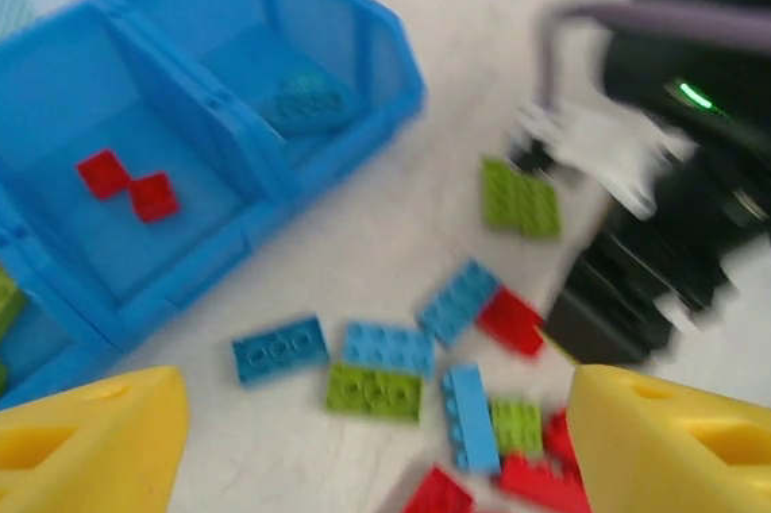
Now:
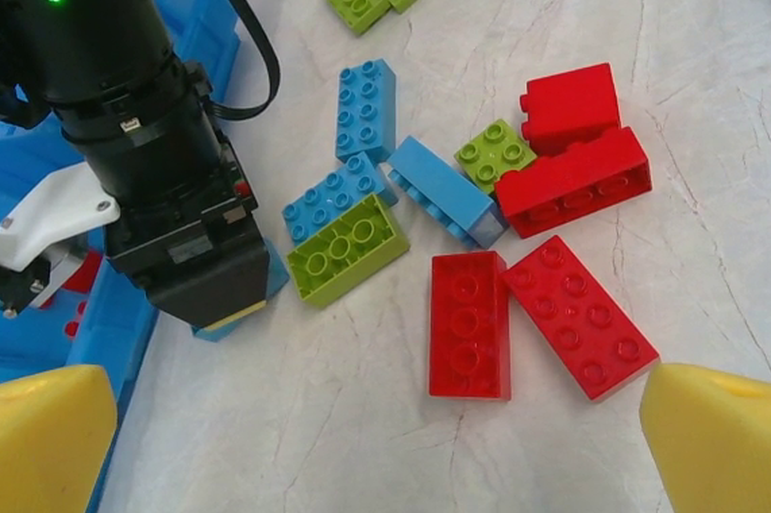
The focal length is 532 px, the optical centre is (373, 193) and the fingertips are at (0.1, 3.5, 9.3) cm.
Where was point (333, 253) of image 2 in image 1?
[366, 391]
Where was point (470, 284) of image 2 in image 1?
[445, 502]
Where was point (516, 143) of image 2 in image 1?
[535, 434]
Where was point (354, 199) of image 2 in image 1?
[407, 365]
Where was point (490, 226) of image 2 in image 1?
[484, 474]
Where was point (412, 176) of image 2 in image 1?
[459, 394]
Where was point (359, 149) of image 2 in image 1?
[435, 329]
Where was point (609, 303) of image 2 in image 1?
out of view
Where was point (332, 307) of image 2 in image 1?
[333, 417]
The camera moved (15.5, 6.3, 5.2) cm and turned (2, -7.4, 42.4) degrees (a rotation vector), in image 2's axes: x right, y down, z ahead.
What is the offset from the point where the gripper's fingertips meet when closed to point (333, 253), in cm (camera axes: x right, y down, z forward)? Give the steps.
Match in image 1: (366, 391)
Lens distortion: small
With the camera's turn undone = (366, 391) rotated by (-2, 7.4, -42.4) degrees = (577, 342)
Shift in x = 577 - 333 = 244 px
Pixels from centre = 577 - 373 = 204 px
Depth = (focal length * move right - pixels from centre * move ahead) / shift = (532 * 15.5 - 204 * 5.2) / 244 = (8246 - 1060.8) / 244 = 7185.2 / 244 = 29.4 cm
Right of the camera = (x - centre x) * depth / focal length = (333 - 373) * 29.4 / 532 = -2.2 cm
Down from the camera = (y - centre y) * depth / focal length = (253 - 193) * 29.4 / 532 = 3.3 cm
From the fingertips = (right, down, depth) - fingertips = (-2.2, 3.3, 29.4) - (0.1, 3.5, 9.3) = (-2.3, -0.2, 20.1) cm
If I closed now, would that point be between the fingertips? no
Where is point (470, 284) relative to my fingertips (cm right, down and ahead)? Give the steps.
Match in image 1: (445, 502)
Lens distortion: small
With the camera's turn undone = (445, 502) rotated by (-2, 7.4, -42.4) degrees = (725, 378)
Shift in x = 725 - 470 = 255 px
Pixels from centre = 725 - 373 = 352 px
Depth = (focal length * move right - pixels from centre * move ahead) / shift = (532 * 15.5 - 352 * 5.2) / 255 = (8246 - 1830.4) / 255 = 6415.6 / 255 = 25.2 cm
Right of the camera = (x - centre x) * depth / focal length = (470 - 373) * 25.2 / 532 = 4.6 cm
Down from the camera = (y - centre y) * depth / focal length = (284 - 193) * 25.2 / 532 = 4.3 cm
From the fingertips = (right, down, depth) - fingertips = (4.6, 4.3, 25.2) - (0.1, 3.5, 9.3) = (4.5, 0.8, 15.9) cm
If I closed now, would that point be between the fingertips? no
